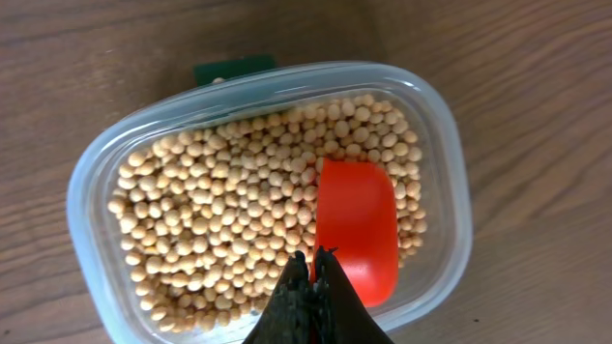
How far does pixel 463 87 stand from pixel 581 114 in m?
0.093

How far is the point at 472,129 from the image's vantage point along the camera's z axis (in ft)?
0.691

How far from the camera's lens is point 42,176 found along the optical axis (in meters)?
0.178

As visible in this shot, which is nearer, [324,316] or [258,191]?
[324,316]

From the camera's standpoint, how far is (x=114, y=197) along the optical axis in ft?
0.415

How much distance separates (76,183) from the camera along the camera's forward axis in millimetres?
114

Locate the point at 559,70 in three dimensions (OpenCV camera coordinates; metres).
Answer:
(0.173, -0.069, 0.213)

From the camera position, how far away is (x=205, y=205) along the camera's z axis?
0.143 metres

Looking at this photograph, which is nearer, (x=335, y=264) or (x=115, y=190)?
(x=335, y=264)

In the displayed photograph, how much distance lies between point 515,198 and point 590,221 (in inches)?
2.62

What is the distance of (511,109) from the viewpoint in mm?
213

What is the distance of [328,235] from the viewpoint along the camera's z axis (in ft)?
0.367

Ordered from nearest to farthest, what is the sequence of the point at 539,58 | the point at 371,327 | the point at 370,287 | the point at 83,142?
the point at 371,327
the point at 370,287
the point at 83,142
the point at 539,58

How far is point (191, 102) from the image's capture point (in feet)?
0.384

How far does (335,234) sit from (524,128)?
7.16 inches

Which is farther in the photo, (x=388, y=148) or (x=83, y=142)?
(x=83, y=142)

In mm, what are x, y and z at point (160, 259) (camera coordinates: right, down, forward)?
(-64, 38, 137)

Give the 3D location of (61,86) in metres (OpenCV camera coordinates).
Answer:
(-0.138, -0.048, 0.173)

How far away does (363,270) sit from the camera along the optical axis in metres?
0.112

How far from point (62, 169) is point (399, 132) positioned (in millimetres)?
189

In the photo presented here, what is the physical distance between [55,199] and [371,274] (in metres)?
0.185

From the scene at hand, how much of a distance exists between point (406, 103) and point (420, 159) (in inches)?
1.13

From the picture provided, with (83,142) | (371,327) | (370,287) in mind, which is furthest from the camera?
(83,142)
